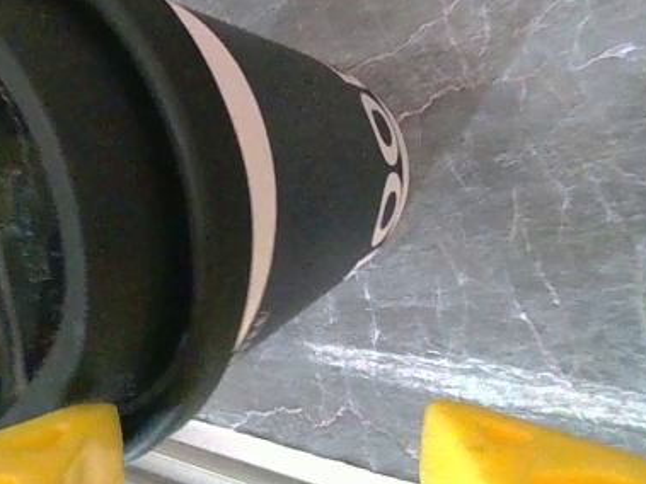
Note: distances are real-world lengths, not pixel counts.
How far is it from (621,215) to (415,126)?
5.7cm

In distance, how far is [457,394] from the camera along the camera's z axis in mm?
196

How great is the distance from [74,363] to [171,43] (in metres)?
0.045

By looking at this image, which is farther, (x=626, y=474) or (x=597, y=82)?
(x=597, y=82)

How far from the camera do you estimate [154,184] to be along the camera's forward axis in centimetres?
8.8

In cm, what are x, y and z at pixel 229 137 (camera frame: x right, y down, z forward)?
(-1.3, -1.5, 9.3)

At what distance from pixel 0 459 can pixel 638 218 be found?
14.9 centimetres

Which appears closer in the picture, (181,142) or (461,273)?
(181,142)

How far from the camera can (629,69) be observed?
162mm

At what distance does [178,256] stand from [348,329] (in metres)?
0.123

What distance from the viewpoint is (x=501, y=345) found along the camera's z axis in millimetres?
188

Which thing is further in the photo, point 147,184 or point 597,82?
point 597,82

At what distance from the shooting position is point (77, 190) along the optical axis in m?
0.080

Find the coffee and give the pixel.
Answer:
(295, 190)

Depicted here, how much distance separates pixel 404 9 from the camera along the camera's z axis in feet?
0.601

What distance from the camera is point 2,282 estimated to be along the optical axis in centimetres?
9.5

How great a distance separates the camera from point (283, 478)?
0.750 feet

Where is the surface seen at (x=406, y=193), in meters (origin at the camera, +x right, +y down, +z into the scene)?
(0.023, -0.014, 0.188)
